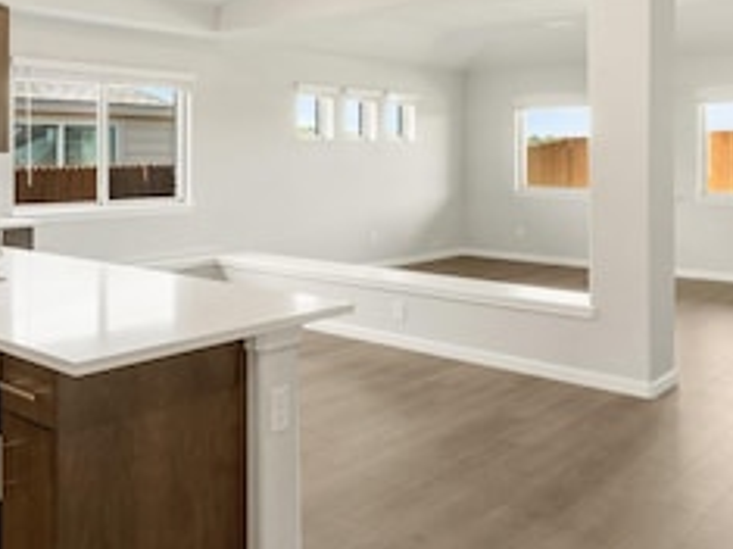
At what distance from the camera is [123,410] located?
2.07m

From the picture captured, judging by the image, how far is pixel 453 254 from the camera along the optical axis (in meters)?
10.8

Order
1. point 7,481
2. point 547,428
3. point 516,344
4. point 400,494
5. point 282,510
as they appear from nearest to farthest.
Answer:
point 7,481 → point 282,510 → point 400,494 → point 547,428 → point 516,344

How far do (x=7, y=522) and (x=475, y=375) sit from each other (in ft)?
11.6

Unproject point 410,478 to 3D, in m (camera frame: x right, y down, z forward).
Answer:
(0.14, 0.80, 3.70)

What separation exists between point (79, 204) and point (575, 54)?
229 inches

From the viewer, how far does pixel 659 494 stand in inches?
147

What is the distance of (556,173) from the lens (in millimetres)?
10362

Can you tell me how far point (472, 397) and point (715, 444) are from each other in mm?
1127

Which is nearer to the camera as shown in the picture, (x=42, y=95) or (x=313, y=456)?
(x=313, y=456)

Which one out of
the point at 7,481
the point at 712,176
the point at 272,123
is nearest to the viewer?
the point at 7,481

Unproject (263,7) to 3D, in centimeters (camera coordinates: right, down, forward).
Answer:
(-82, -210, 644)

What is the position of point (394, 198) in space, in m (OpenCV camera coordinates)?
(0.25, -0.89, 9.67)

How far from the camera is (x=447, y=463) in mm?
3895

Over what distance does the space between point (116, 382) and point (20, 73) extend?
4558 mm

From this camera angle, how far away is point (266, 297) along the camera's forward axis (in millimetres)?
2645

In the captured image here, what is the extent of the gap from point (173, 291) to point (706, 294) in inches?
267

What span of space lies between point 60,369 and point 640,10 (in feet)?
12.5

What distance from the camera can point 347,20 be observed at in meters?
6.21

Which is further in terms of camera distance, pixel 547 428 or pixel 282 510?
pixel 547 428

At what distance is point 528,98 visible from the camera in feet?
33.7

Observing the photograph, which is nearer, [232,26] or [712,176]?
[232,26]

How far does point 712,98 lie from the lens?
9.25 m
